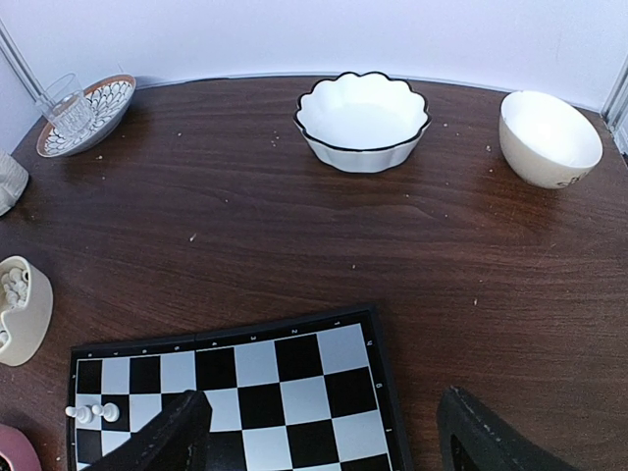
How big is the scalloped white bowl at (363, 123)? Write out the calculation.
Real size ≈ 13.2 cm
Edge pixels: (295, 122), (429, 122)
Size in pixels = 429 - 295 = 134 px
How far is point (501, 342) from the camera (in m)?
0.23
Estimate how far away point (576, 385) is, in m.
0.20
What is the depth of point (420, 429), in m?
0.20
